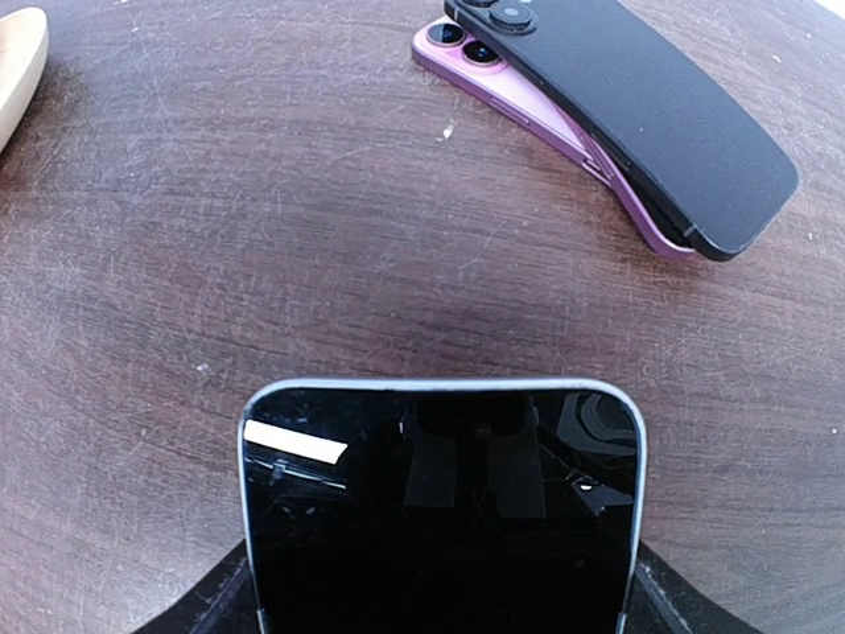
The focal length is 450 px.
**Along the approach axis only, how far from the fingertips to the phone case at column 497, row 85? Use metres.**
0.105 metres

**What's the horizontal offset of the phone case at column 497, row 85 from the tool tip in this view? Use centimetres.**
2.3 centimetres to the right

